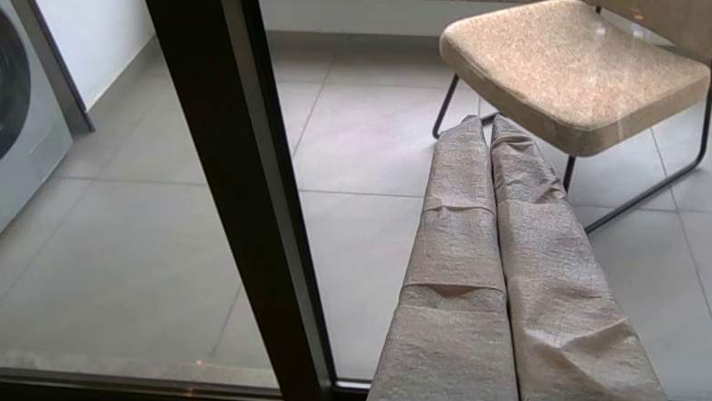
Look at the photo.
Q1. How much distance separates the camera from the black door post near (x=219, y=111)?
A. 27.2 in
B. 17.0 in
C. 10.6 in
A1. A

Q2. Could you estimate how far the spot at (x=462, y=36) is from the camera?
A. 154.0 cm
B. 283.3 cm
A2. A

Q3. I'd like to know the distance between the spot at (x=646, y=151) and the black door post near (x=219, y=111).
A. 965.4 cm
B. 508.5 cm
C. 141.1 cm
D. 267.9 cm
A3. C

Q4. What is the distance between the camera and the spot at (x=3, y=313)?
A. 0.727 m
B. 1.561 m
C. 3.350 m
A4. B

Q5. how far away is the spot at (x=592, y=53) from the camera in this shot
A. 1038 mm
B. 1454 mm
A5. B

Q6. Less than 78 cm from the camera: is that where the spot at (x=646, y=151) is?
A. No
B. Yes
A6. A

